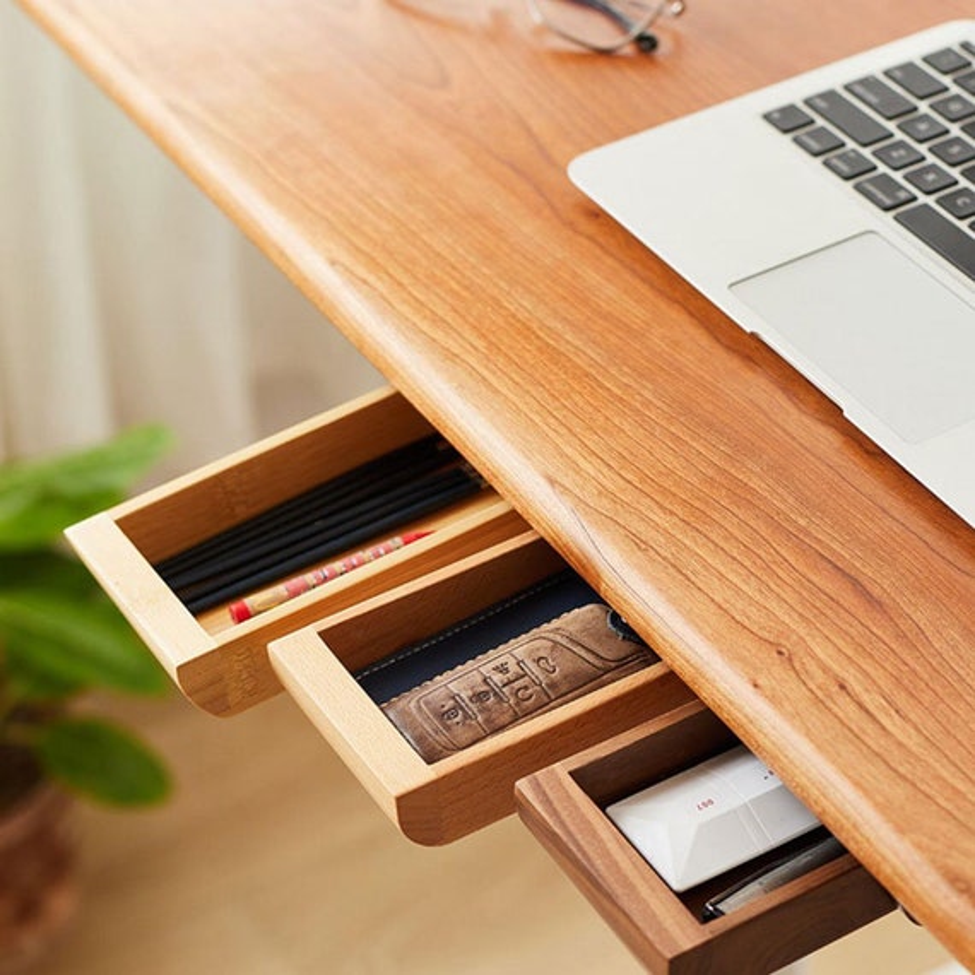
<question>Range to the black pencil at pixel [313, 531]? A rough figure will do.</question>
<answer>127 centimetres from the camera.</answer>
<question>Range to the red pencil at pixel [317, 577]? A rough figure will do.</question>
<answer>122 centimetres from the camera.</answer>
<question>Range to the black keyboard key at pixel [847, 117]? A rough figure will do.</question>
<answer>125 centimetres from the camera.</answer>
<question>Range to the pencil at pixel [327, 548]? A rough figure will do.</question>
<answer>126 centimetres from the camera.</answer>
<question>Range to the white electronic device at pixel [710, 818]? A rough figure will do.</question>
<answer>106 centimetres from the camera.</answer>
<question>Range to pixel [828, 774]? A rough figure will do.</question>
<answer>99 centimetres from the camera.</answer>
